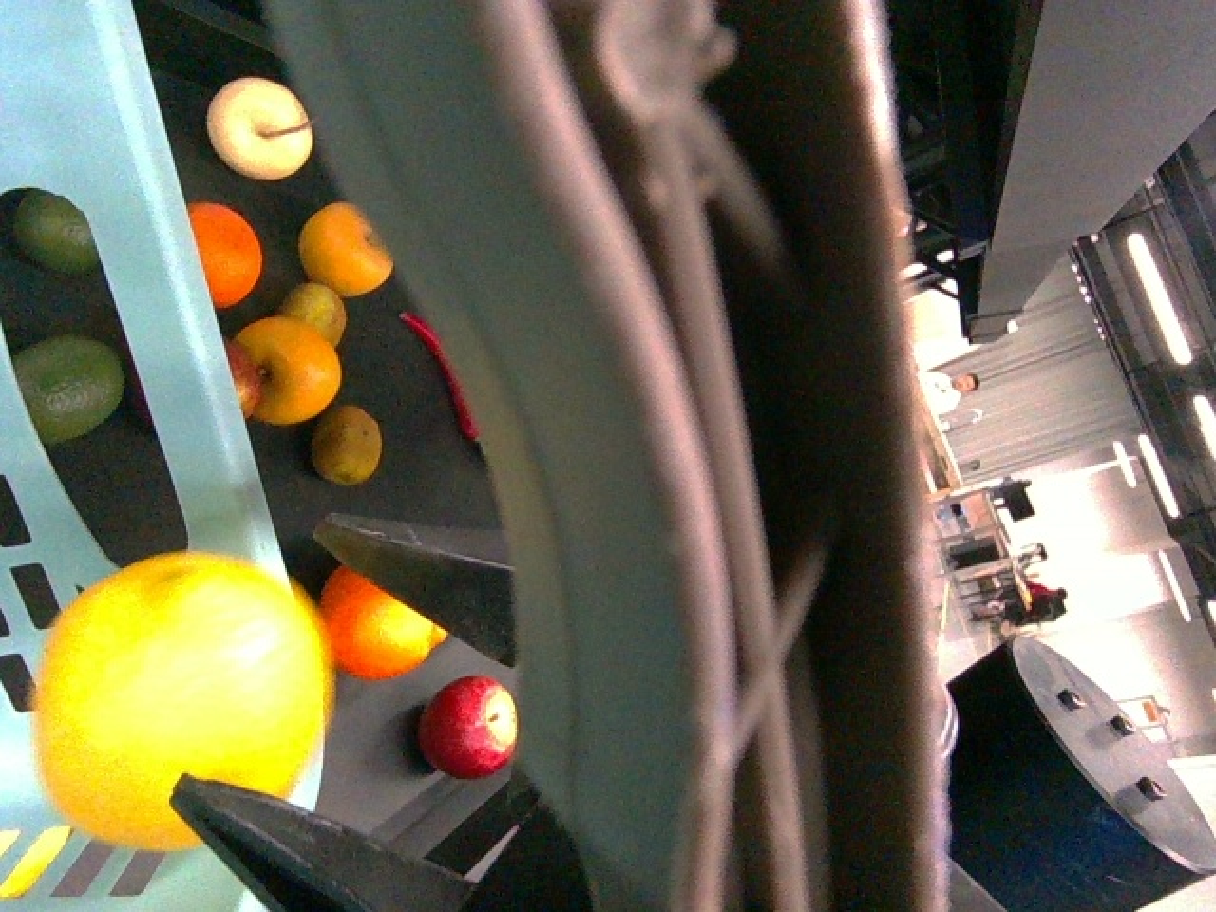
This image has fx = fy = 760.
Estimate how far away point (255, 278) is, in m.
0.57
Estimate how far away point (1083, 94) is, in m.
0.35
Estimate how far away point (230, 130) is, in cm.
61.5
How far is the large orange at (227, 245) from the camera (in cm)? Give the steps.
True size ≈ 6.7 cm
Edges: (217, 204), (242, 298)
Size in the image = sqrt((242 - 217)^2 + (298 - 204)^2) = 97 px
Distance = focal length * true size / size in the image = 760 * 6.7 / 97 = 52.5 cm
